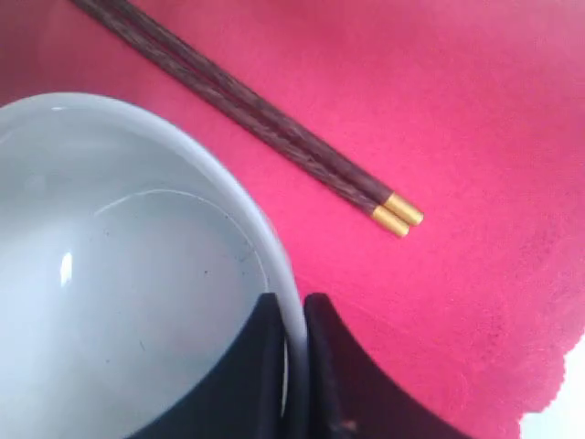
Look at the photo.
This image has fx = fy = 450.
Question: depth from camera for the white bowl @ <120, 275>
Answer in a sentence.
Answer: By my estimate, the white bowl @ <120, 275> is 15.2 cm from the camera.

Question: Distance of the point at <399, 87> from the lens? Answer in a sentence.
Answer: Relative to the camera, the point at <399, 87> sits at a depth of 17.3 cm.

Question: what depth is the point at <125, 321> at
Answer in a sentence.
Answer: The photo places the point at <125, 321> at a depth of 15.2 cm.

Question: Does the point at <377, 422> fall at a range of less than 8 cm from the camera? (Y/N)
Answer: Y

